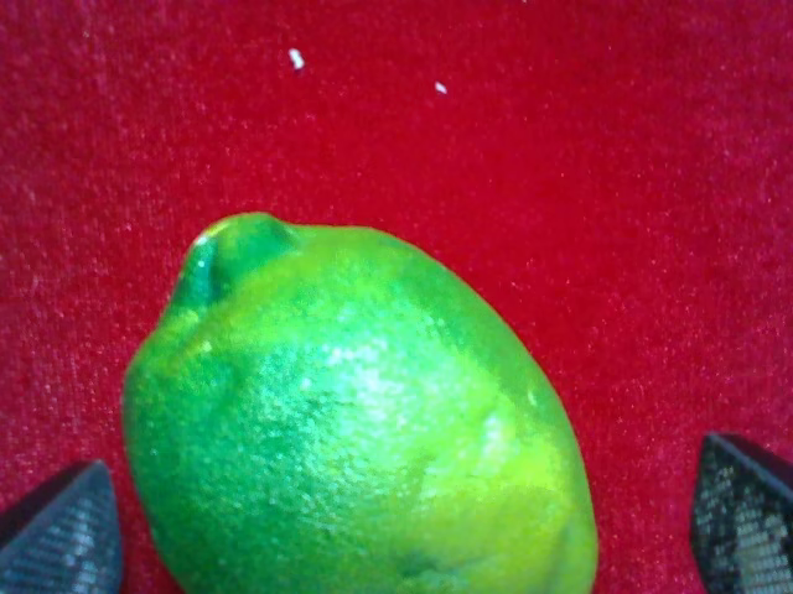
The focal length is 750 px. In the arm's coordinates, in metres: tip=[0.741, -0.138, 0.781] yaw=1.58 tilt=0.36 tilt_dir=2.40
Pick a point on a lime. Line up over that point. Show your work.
Lime: pixel (354, 416)
Spot straight below the gripper: (415, 485)
Gap right in the picture ≈ -0.015 m
Gap up in the picture ≈ 0.019 m
Picture right, in the arm's axes = (cos(yaw), sin(yaw)) = (cos(1.58), sin(1.58)) = (-0.009, 1.000)
Picture up, in the arm's axes = (-sin(yaw), cos(yaw)) = (-1.000, -0.009)
Move = gap right × picture right + gap up × picture up = -0.015 × (-0.009, 1.000) + 0.019 × (-1.000, -0.009) = (-0.019, -0.015) m
New position = tip + move = (0.741, -0.138) + (-0.019, -0.015) = (0.722, -0.153) m
Length of the move = √((-0.019)² + (-0.015)²) = 0.024 m
Lined up before the move (within 0.02 m)? 0.024 ≥ 0.02, so no
